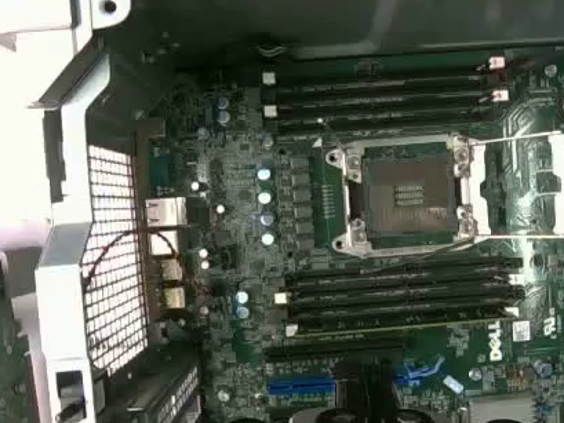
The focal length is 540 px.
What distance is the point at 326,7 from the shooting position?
26.1 centimetres

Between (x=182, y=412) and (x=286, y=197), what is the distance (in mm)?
142

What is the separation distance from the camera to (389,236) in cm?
34.7

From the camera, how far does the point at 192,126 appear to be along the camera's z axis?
357 millimetres

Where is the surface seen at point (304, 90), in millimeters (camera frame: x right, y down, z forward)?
(15, -77, 347)

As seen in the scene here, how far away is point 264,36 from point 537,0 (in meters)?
0.145

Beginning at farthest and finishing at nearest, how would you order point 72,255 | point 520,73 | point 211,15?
point 520,73 > point 211,15 > point 72,255

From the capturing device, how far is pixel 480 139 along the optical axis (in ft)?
1.118

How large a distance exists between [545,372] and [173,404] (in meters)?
0.234

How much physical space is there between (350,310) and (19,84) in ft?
0.741

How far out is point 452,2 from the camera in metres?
0.264

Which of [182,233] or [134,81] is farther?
[182,233]

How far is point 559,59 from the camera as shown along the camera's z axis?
0.339 m

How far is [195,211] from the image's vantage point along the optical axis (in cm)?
35.6

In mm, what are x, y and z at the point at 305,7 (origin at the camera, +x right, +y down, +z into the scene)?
(11, -97, 257)

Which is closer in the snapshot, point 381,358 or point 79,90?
point 79,90

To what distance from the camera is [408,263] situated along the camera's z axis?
0.346 meters

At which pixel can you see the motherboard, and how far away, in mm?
(226,223), 356 mm
